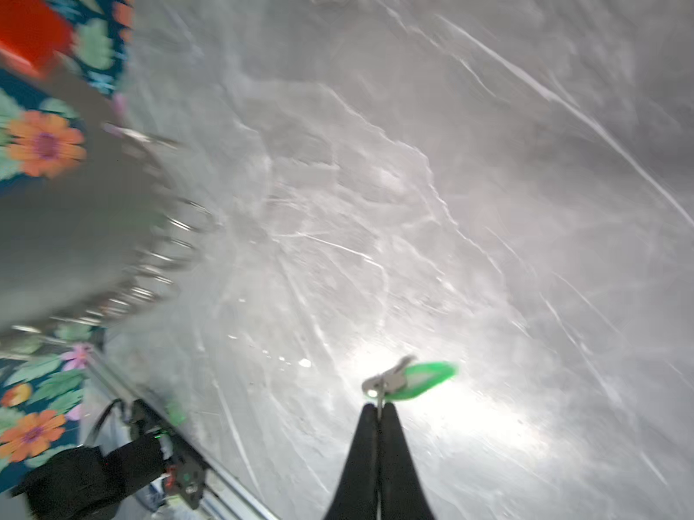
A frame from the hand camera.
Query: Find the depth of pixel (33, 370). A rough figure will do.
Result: 62 centimeters
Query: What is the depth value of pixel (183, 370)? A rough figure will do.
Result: 48 centimeters
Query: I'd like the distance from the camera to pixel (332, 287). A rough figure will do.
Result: 31 centimeters
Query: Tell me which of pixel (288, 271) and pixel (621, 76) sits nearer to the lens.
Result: pixel (621, 76)
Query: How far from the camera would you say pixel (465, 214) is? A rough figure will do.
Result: 23 centimeters
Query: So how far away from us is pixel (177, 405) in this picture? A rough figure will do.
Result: 49 centimeters
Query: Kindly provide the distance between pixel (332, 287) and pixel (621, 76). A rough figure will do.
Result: 28 centimeters
